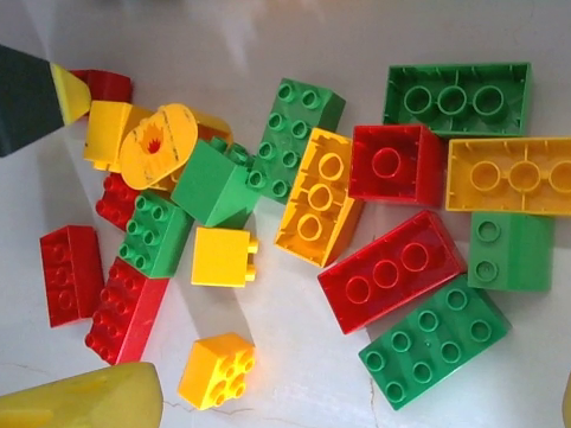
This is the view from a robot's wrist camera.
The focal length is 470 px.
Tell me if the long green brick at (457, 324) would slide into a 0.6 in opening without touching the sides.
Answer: No.
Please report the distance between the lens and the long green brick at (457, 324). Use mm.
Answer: Approx. 201 mm.
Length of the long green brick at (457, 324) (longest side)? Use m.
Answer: Approx. 0.064 m.
